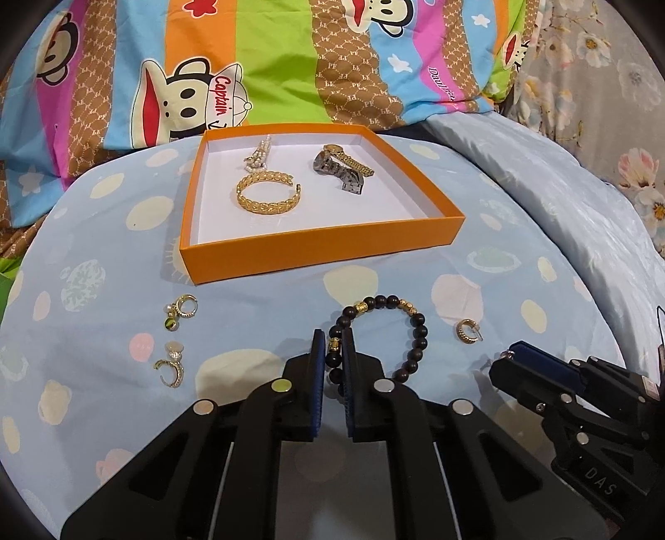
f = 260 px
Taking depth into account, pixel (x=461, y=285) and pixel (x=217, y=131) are 30 cm apart.
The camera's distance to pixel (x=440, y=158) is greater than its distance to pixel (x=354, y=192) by 11 cm.
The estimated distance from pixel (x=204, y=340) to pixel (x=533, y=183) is 47 cm.
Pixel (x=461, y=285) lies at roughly 18 cm from the camera.
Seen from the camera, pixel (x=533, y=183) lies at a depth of 30 cm.
